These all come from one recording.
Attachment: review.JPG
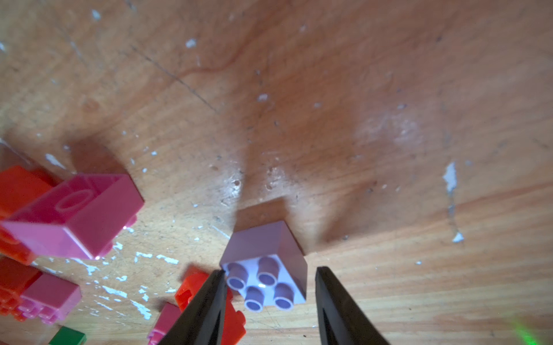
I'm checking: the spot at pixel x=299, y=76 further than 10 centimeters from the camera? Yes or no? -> no
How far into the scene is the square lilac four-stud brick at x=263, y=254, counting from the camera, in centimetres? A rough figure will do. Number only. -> 8
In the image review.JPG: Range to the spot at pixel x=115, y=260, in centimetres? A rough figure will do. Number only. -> 15
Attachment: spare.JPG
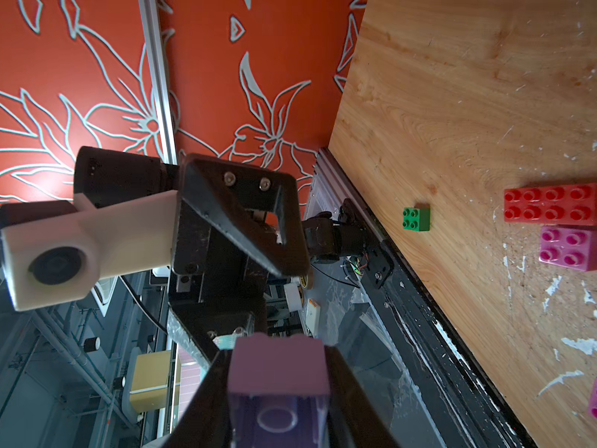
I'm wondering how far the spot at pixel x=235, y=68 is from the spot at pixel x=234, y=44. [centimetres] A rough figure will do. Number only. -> 4
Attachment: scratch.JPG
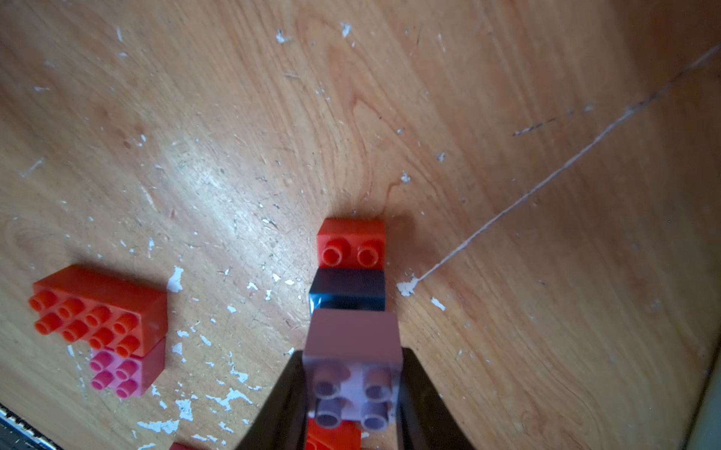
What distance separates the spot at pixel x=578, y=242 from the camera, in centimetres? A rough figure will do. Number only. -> 13
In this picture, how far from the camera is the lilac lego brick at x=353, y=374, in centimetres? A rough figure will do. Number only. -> 8
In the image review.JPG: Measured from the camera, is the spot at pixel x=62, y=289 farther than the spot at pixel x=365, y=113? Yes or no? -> yes
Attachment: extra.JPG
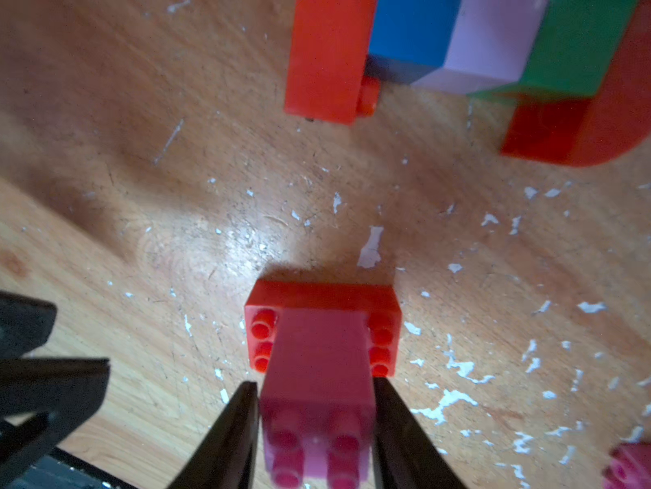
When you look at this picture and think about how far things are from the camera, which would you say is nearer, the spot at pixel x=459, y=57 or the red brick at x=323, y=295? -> spot at pixel x=459, y=57
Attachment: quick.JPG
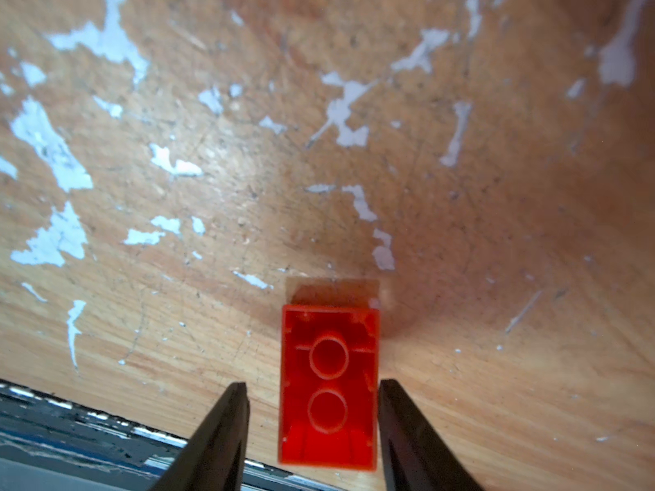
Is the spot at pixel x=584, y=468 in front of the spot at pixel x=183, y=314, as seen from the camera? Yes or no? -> no
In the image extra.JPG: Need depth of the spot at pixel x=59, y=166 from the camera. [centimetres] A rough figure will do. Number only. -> 11
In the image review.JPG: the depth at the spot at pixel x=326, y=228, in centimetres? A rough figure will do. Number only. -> 10
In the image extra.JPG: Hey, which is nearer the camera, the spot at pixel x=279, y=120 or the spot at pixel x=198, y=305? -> spot at pixel x=279, y=120
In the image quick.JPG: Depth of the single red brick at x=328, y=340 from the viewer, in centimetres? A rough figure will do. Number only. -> 9
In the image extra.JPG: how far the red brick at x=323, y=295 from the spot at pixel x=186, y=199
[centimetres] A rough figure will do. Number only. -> 7
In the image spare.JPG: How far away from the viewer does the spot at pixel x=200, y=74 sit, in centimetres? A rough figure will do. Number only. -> 56
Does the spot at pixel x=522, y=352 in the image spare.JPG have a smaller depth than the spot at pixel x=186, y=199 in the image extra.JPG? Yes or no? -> no
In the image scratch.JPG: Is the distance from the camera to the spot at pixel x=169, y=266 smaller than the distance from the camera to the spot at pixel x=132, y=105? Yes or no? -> no
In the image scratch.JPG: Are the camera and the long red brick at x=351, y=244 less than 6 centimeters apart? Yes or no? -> no
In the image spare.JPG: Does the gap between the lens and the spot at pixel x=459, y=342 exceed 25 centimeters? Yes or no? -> yes
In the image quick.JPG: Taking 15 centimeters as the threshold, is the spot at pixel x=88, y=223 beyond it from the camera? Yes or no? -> no
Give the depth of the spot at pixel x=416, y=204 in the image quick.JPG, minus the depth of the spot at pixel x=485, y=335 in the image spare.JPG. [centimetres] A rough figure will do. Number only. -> -24
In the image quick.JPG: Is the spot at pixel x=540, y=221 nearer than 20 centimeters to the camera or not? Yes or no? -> yes
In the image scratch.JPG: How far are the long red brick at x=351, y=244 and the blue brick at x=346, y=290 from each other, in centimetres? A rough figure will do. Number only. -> 2
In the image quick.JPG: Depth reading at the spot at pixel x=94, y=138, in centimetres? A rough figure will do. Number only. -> 7
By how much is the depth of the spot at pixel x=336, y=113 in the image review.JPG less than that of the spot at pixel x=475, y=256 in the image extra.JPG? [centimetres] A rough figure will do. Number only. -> 6
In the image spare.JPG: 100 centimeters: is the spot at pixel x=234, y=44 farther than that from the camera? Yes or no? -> no
